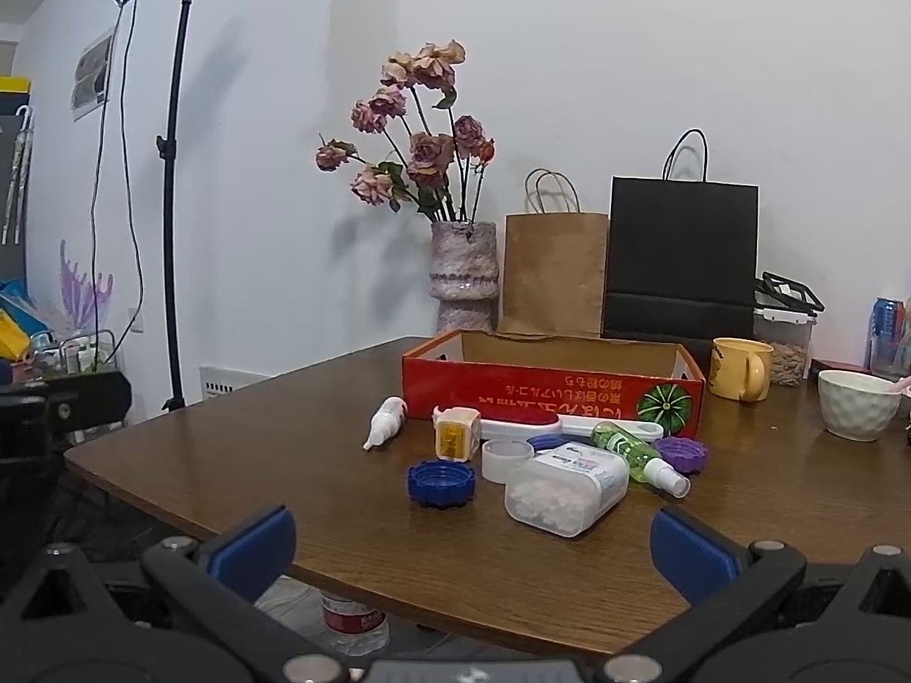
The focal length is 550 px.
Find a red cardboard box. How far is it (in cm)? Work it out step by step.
Position in the image: (475, 370)
Edge pixels: (402, 371), (703, 391)
Apparent size = √((703 - 402)² + (391 - 371)²) = 302 px
Real size ≈ 32.3 cm
Distance from the camera = focal length × real size / apparent size = 550 × 32.3 / 302 = 58.8 cm
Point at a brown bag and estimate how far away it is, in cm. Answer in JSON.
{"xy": [553, 257], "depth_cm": 96.9}
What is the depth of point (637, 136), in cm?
91.2
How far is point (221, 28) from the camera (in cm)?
124.4
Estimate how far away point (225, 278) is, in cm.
140.7
